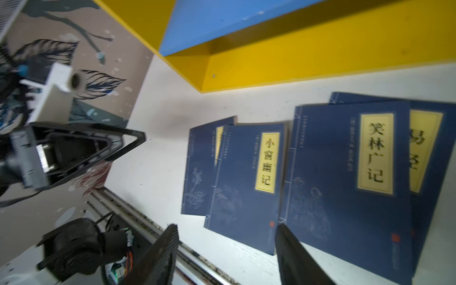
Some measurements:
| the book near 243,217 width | 124 mm |
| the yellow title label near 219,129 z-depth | 350 mm |
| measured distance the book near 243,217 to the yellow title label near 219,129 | 171 mm |
